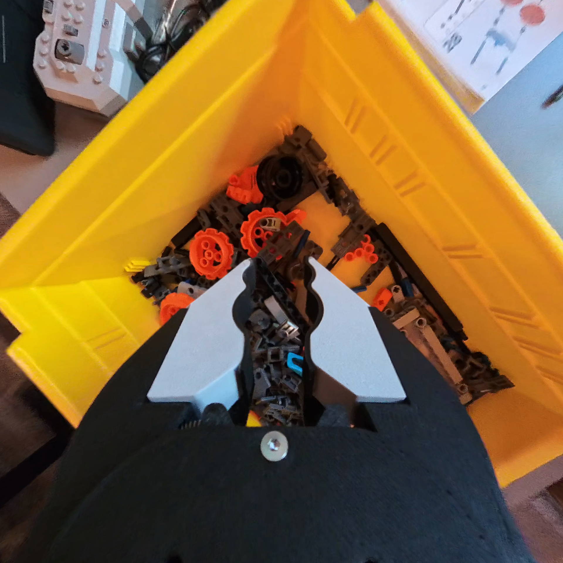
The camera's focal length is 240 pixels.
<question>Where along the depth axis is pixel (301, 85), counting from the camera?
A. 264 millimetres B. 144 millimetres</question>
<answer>B</answer>
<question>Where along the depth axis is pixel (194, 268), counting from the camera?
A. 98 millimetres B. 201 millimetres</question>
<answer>B</answer>
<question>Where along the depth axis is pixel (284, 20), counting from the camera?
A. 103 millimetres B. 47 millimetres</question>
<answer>A</answer>
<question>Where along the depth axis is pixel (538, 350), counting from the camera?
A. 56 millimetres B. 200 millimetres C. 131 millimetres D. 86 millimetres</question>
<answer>C</answer>
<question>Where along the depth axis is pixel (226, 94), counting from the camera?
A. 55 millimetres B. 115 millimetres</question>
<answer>B</answer>
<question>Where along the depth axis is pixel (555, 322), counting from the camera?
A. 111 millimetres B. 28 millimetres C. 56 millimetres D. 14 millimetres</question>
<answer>A</answer>
